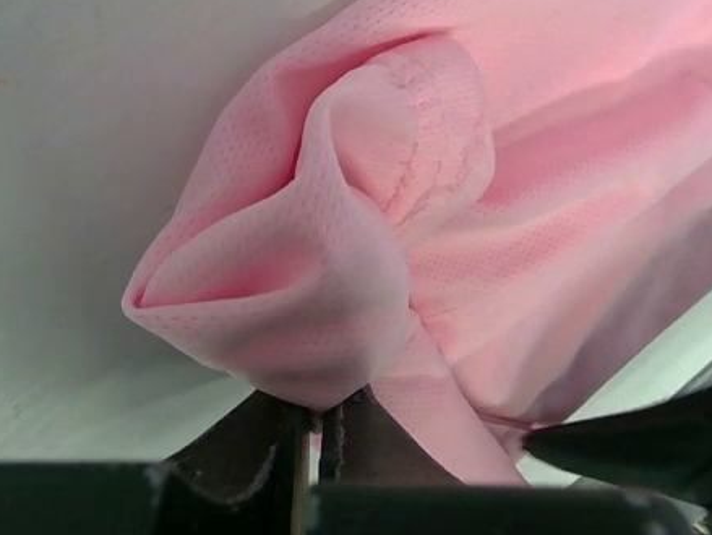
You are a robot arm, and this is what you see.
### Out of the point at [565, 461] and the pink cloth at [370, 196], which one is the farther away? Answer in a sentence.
Of the point at [565, 461] and the pink cloth at [370, 196], the one farther from the camera is the point at [565, 461].

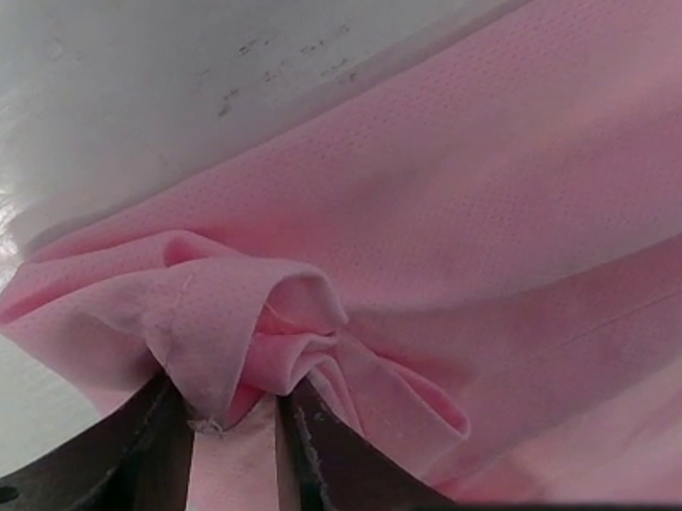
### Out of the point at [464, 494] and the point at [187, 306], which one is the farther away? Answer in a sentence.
Of the point at [464, 494] and the point at [187, 306], the one farther from the camera is the point at [464, 494].

